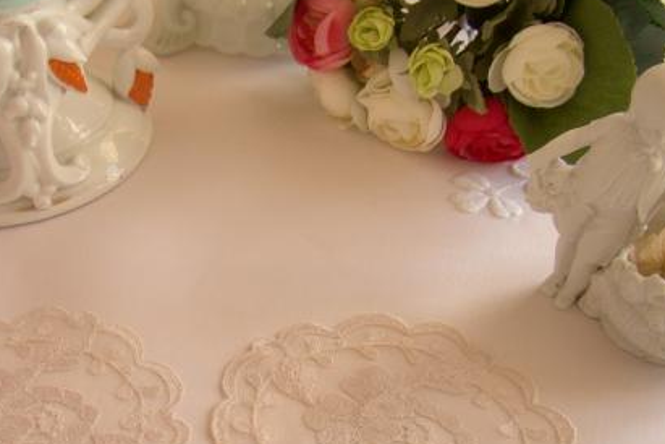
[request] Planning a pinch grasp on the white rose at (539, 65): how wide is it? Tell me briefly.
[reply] Something like 4.8cm.
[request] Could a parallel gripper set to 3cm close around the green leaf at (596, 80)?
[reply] no
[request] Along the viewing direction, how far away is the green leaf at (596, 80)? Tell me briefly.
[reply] 64.2cm, roughly.
